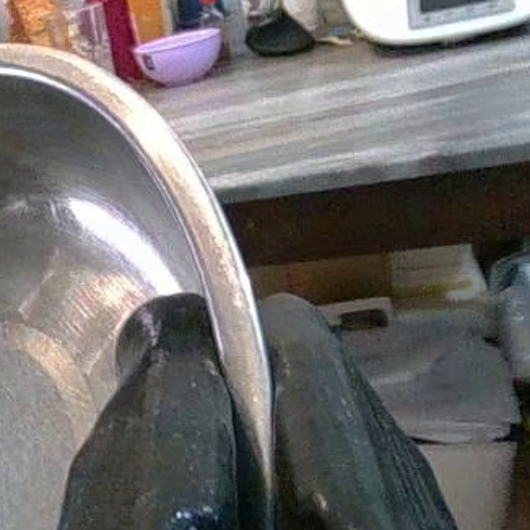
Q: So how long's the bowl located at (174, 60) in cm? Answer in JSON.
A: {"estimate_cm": 11.8}
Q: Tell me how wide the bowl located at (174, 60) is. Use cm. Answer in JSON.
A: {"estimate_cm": 7.6}
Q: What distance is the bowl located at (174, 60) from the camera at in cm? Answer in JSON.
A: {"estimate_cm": 94.9}
